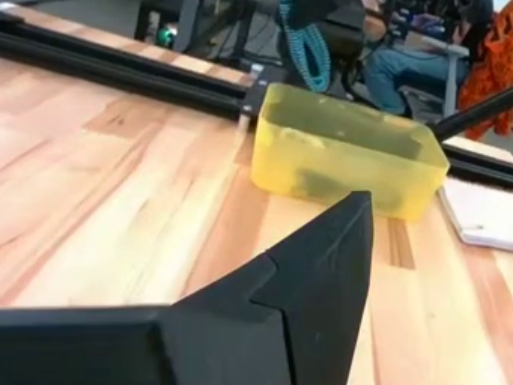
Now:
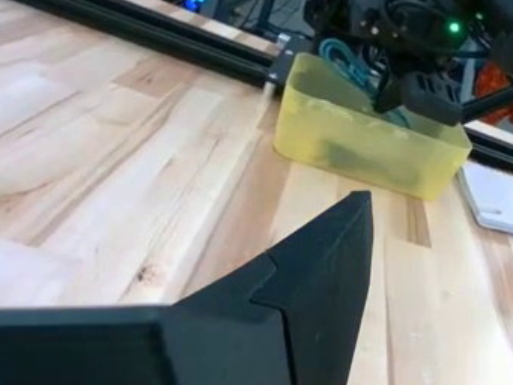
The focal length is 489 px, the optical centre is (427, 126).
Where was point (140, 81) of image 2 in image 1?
[111, 124]
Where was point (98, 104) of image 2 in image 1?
[68, 151]
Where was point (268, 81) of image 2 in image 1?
[242, 114]
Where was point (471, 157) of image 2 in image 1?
[451, 173]
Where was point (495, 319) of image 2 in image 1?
[482, 336]
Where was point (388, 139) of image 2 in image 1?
[366, 162]
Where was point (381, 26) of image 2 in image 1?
moved
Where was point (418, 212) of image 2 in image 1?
[401, 235]
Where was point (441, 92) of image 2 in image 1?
moved
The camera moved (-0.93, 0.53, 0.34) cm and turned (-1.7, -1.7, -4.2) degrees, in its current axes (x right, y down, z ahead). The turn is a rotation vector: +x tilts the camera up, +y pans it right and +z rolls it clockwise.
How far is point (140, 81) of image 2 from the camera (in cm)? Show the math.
Match in image 1: (111, 124)
Lens distortion: small
Without the rotation = (111, 124) rotated by (1.7, 1.7, 4.2) degrees = (132, 87)
Parallax in x = 132 - 140 = -8 px, too small to triangulate
Depth ≈ 45.2 cm
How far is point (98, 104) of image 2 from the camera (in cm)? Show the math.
Match in image 1: (68, 151)
Lens distortion: too large to triangulate
Depth ≈ 39.1 cm
